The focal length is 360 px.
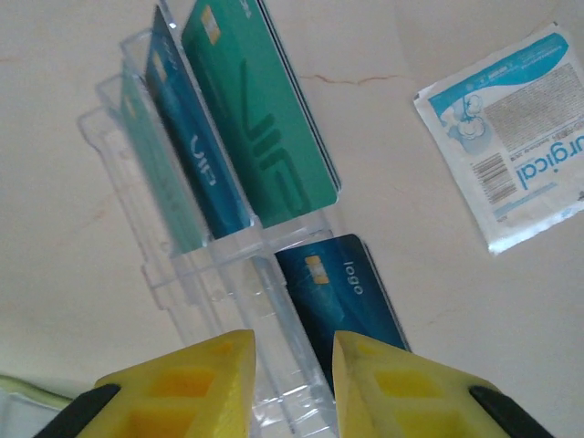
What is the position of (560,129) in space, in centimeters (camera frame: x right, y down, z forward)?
(16.3, -5.4, 21.4)

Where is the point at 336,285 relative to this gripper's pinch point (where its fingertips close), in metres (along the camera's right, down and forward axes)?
(0.015, -0.011, 0.031)

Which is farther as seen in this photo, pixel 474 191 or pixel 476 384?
pixel 474 191

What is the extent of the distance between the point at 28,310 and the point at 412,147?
10.20 inches

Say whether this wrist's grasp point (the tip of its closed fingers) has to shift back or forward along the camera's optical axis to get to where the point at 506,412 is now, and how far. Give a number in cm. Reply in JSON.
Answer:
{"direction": "back", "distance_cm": 3.7}

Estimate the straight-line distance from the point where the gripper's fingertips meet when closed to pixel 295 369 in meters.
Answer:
0.14

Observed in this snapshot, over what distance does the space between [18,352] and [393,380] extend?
25.0 centimetres

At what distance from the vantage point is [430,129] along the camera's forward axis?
0.22 metres

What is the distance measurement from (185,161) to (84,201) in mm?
104

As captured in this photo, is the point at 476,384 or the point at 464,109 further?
the point at 464,109

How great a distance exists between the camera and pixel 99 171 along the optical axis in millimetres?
219

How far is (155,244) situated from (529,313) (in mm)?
236

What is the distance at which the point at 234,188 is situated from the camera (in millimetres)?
134

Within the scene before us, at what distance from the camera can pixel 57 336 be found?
0.732 ft

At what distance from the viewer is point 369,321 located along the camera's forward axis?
122 mm

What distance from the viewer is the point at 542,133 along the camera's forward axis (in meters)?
0.21

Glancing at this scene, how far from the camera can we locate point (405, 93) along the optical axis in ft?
0.71

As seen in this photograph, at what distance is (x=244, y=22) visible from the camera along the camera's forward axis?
0.367ft

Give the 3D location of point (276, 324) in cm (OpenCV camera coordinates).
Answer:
(-0.8, 6.5, 22.2)

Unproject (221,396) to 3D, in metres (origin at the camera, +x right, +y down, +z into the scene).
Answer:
(-0.012, 0.031, 0.062)

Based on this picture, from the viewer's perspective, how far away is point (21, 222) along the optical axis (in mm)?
220

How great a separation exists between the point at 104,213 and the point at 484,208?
23.3 cm

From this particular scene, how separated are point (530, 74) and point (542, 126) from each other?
0.105 feet

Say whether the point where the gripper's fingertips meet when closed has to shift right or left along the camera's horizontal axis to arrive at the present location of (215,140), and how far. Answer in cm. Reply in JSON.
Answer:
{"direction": "left", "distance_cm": 2.8}
